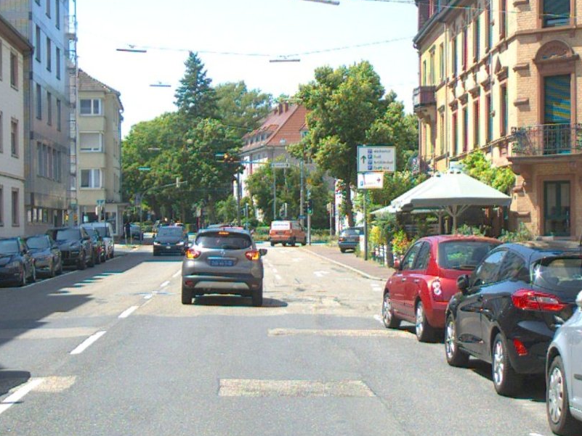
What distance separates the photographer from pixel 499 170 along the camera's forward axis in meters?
43.7

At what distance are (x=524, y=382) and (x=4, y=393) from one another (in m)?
4.97

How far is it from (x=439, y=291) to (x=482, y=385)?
5196 mm

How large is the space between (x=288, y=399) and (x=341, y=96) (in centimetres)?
6975

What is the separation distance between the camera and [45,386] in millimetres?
11564

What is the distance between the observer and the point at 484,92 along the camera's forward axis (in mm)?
47446

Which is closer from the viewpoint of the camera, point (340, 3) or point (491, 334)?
point (491, 334)

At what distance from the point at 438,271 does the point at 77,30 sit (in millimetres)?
58414

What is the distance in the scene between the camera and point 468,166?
47.7 m

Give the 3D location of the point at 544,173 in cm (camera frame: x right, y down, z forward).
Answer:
(872, -147, 4057)

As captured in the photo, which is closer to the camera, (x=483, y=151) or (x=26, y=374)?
(x=26, y=374)

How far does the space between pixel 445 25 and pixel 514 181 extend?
16318 millimetres

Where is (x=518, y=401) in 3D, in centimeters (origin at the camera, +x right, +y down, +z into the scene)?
(211, 163, 1092)

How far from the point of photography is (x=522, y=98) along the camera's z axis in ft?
135

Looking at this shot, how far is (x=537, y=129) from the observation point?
1600 inches

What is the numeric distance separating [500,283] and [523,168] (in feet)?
94.3

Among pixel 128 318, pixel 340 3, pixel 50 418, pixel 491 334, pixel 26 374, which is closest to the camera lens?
pixel 50 418

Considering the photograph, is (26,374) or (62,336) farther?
(62,336)

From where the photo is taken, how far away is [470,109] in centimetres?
5082

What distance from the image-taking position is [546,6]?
1605 inches

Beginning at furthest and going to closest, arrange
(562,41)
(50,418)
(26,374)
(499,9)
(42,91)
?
(42,91), (499,9), (562,41), (26,374), (50,418)

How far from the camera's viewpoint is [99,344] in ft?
51.4

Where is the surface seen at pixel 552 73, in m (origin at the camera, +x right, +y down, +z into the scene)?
(8.96, -4.73, 40.48)
